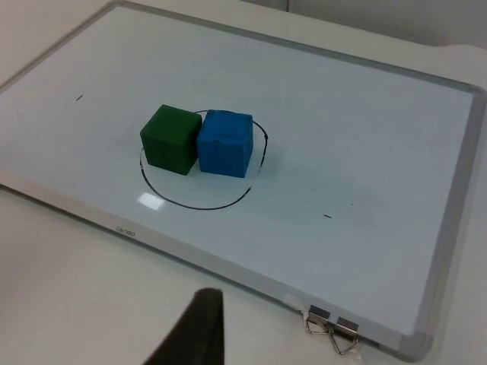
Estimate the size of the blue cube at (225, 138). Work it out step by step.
Actual span ≈ 6.7 cm
Edges: (220, 173), (229, 112)
Span in the image = √((229 − 220)² + (173 − 112)²) = 62 px
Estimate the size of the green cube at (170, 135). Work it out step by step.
Actual span ≈ 6.7 cm
Edges: (162, 168), (178, 108)
Span in the image = √((178 − 162)² + (168 − 108)²) = 62 px
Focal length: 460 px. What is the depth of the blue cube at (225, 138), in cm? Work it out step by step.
Depth = focal length × actual span / span in the image = 460 × 6.7 / 62 = 49.7 cm
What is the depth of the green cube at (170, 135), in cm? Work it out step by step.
Depth = focal length × actual span / span in the image = 460 × 6.7 / 62 = 49.7 cm
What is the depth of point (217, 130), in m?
0.48
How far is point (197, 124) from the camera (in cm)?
49.6
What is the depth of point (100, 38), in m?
0.70
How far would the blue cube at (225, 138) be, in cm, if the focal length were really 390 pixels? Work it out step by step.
Depth = focal length × actual span / span in the image = 390 × 6.7 / 62 = 42.1 cm
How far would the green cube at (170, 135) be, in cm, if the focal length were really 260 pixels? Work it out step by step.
Depth = focal length × actual span / span in the image = 260 × 6.7 / 62 = 28.1 cm
